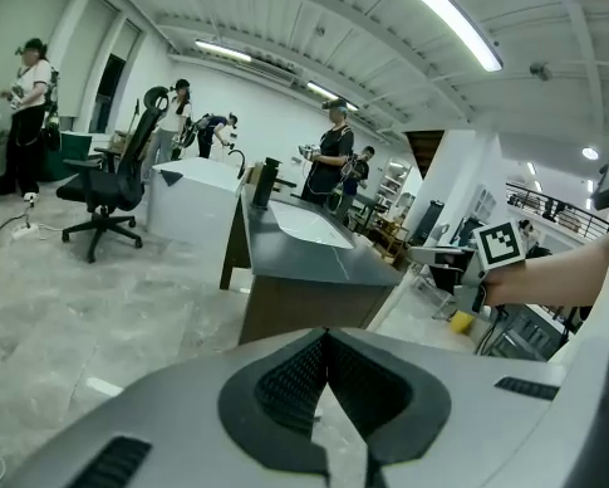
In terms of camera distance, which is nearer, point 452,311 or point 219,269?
point 219,269

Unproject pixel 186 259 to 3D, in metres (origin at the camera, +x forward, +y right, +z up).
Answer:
(1.382, -0.926, -0.126)

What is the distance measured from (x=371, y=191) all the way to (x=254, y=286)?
511.0 centimetres

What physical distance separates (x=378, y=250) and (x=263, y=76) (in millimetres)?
4341

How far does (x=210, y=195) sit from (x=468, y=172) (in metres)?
3.006

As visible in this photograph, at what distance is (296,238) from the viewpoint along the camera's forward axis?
0.541 m

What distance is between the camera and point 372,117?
3.933 m

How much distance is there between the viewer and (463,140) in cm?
223.3

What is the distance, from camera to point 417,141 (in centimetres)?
357.8

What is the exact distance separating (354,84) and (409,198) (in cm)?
269.9

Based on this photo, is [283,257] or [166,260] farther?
[166,260]

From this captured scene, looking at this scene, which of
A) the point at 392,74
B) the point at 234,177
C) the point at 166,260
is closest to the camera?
the point at 166,260

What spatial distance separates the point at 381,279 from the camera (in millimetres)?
487

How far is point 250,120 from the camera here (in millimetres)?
3894

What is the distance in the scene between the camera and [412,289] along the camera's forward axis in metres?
2.363

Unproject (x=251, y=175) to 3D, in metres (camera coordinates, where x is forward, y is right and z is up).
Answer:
(4.066, -1.196, 1.524)

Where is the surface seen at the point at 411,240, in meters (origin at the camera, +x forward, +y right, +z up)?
(3.067, 1.893, 0.049)

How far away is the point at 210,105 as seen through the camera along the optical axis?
3.526 m

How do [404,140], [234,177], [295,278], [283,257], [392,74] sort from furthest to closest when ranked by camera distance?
[404,140] > [392,74] > [234,177] > [283,257] > [295,278]

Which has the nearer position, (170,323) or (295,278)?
(295,278)

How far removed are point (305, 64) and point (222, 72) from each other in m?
2.107

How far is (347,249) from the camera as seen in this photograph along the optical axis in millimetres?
609

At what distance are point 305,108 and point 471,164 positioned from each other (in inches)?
150.09
